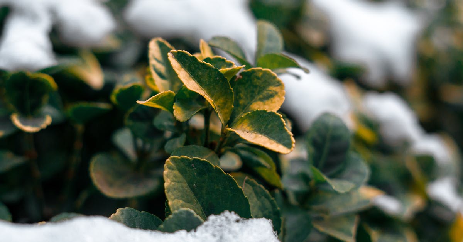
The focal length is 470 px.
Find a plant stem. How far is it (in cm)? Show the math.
Position in the image: (34, 171)
Edges: (27, 132), (42, 217)
Size in the image = √((42 - 27)² + (217 - 132)²) = 86 px
Real size ≈ 5.1 cm
Distance from the camera = focal length × real size / size in the image = 470 × 5.1 / 86 = 27.9 cm
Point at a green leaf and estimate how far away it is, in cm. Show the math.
Position in the image: (201, 188)
Edges: (164, 171), (250, 210)
Size in the image = √((250 - 164)² + (210 - 171)²) = 94 px
Real size ≈ 4.1 cm
Distance from the camera = focal length × real size / size in the image = 470 × 4.1 / 94 = 20.5 cm
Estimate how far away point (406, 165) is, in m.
0.369
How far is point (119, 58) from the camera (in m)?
0.339
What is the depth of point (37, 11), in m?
0.302
